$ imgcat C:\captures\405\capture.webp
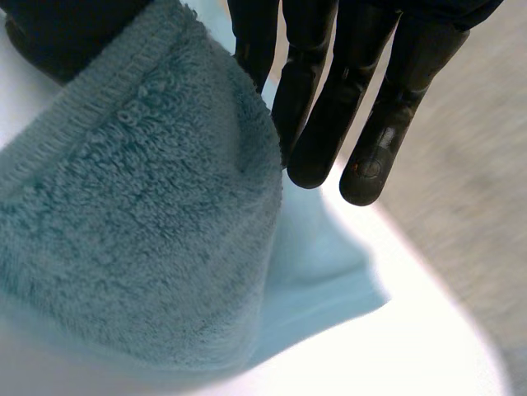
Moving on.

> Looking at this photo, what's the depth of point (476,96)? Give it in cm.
52.1
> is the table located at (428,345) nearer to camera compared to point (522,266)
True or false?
True.
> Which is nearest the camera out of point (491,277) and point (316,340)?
point (316,340)
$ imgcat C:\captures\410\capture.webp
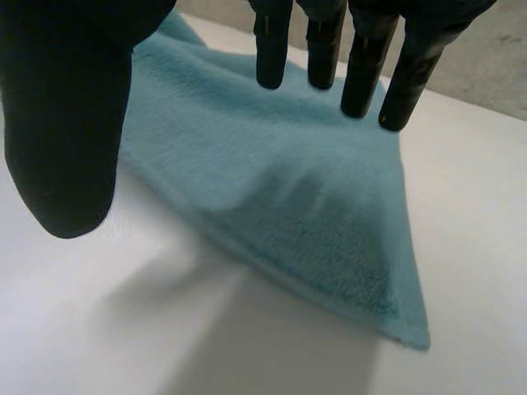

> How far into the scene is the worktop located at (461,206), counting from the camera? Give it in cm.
36.5
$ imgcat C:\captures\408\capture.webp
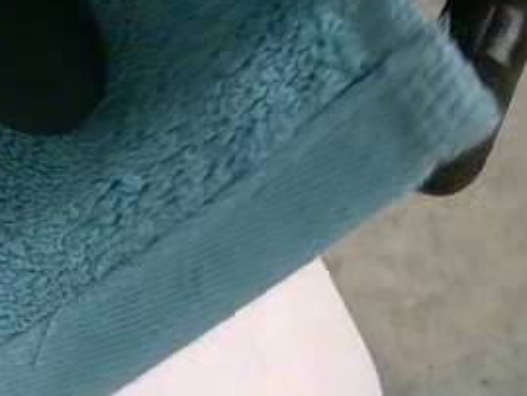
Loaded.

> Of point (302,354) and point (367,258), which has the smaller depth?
point (302,354)
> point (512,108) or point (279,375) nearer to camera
point (279,375)
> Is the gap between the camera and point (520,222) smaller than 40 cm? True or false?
False.
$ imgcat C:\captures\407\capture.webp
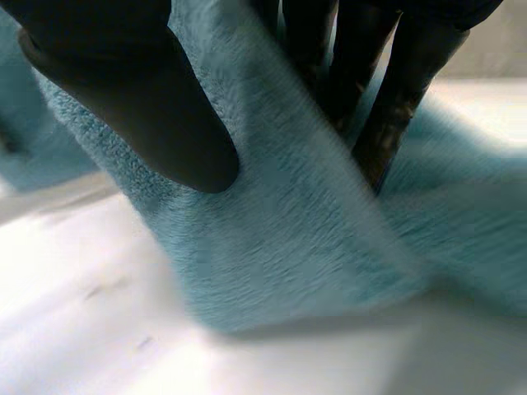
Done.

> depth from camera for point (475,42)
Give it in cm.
55.9
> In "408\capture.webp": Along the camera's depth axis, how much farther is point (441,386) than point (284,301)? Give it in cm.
11.2
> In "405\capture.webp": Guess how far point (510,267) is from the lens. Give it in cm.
53.6
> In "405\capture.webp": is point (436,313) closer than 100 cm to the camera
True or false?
True.
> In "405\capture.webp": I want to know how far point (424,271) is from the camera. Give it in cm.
58.0
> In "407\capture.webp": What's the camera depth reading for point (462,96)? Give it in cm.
52.0
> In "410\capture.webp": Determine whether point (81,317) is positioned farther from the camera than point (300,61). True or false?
False.
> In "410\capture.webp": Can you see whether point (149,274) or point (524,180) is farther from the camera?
point (524,180)
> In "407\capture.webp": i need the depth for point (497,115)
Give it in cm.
40.5
